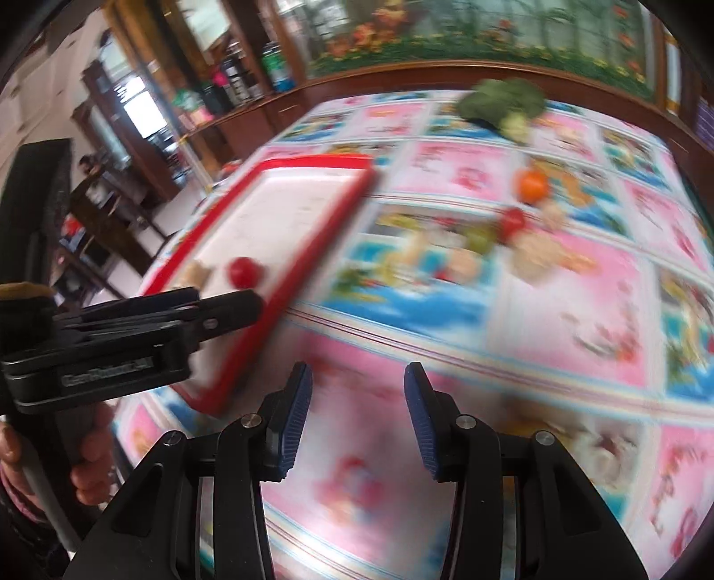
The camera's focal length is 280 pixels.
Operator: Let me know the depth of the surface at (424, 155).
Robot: 29.9 cm.
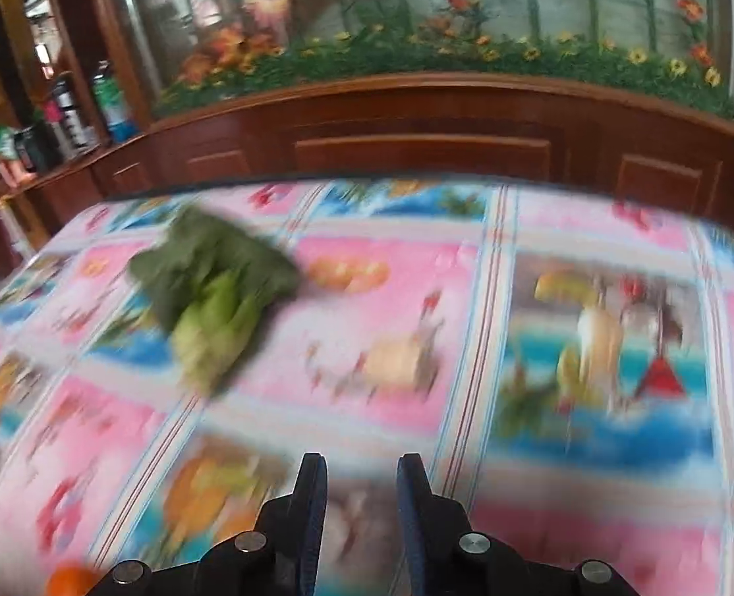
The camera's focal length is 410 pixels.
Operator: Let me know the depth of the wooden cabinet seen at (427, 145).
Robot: 95.7 cm.
